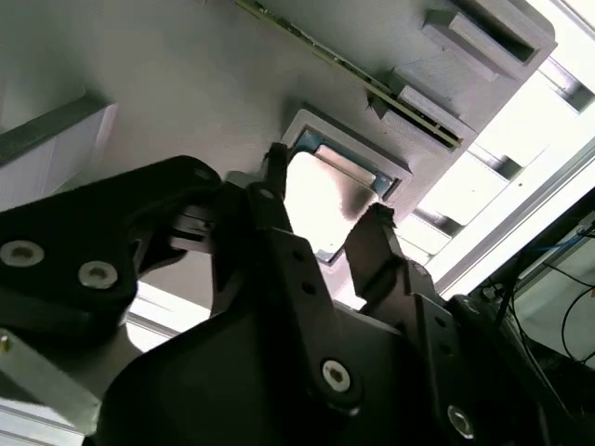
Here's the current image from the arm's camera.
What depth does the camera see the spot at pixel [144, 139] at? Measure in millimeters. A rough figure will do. 165 mm
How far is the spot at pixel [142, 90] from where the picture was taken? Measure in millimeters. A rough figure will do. 154 mm
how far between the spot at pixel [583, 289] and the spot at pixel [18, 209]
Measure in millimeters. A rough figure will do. 1440 mm
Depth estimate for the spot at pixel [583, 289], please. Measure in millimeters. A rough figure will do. 1133 mm
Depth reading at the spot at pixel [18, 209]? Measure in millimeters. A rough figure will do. 69 mm
